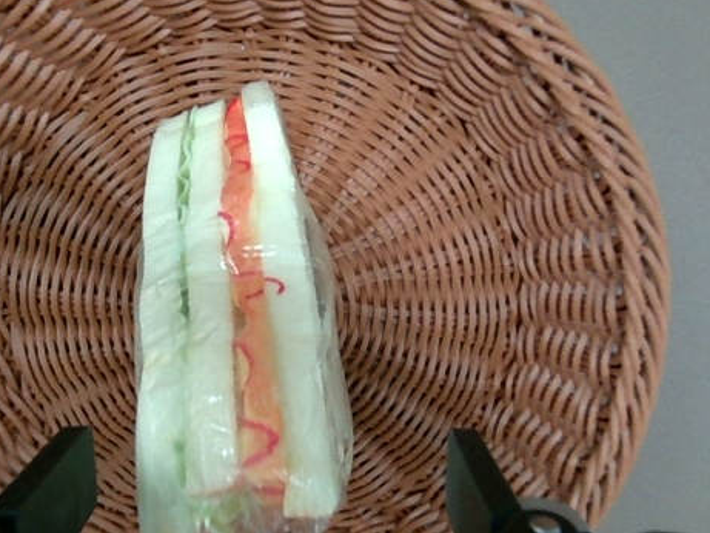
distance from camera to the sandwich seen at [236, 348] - 15.1 cm
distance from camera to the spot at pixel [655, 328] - 20.9 cm
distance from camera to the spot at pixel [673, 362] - 27.7 cm
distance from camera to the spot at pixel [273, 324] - 15.5 cm
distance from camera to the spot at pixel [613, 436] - 21.4 cm
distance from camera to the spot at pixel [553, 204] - 22.4 cm
